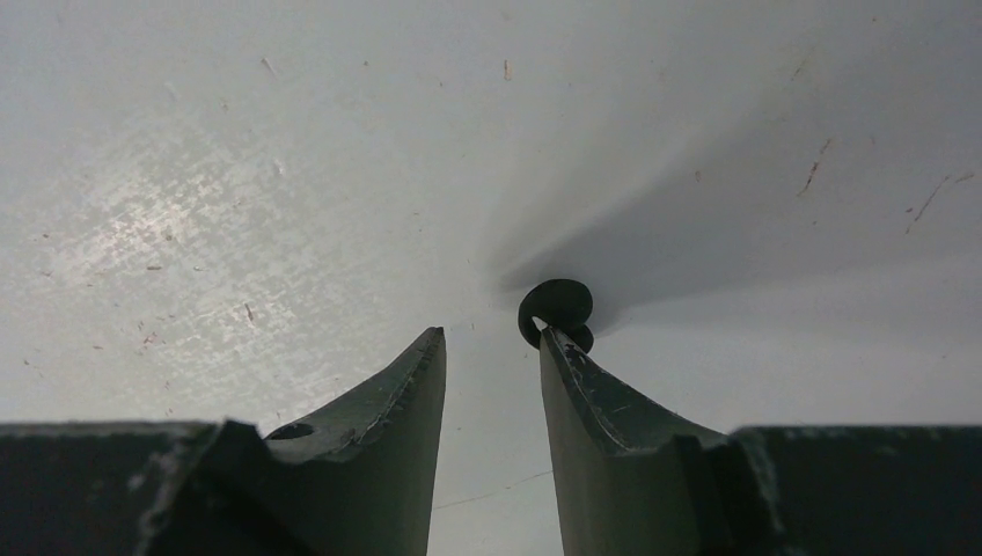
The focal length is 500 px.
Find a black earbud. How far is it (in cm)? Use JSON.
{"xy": [557, 308], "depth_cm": 15.3}
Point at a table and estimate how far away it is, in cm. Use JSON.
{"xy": [232, 174], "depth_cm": 15.2}
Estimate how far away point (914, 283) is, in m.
0.132
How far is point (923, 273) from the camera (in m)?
0.130
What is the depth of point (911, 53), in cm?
10.6
